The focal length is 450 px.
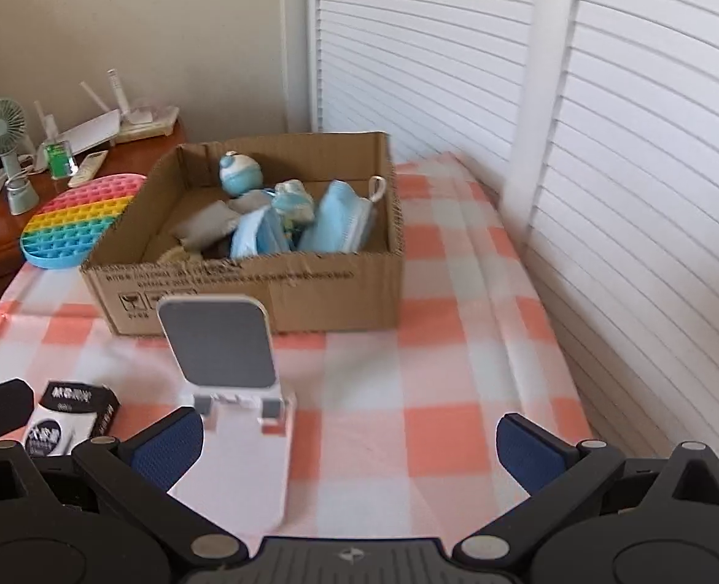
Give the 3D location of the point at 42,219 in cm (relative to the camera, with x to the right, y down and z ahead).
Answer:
(-42.1, -10.0, 49.9)

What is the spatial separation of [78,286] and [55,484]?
41.9cm

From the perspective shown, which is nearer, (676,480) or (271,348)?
(676,480)

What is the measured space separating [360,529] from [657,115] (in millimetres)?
368

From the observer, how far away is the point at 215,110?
3.332 ft

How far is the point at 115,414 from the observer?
0.304 m

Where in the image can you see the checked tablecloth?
(428, 378)

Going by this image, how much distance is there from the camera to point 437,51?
57.9cm

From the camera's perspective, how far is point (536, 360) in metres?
0.339

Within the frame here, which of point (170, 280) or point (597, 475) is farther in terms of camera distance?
point (170, 280)

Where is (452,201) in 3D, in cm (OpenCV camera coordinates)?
(10.9, -10.6, 52.2)

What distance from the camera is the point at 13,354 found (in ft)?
1.122

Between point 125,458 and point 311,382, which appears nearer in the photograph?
point 125,458

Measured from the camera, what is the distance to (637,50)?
27.9 cm

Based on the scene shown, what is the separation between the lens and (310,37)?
0.955 meters

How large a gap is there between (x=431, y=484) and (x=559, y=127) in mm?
338

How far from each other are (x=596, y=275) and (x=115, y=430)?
17.37 inches

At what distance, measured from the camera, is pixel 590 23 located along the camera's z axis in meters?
0.308
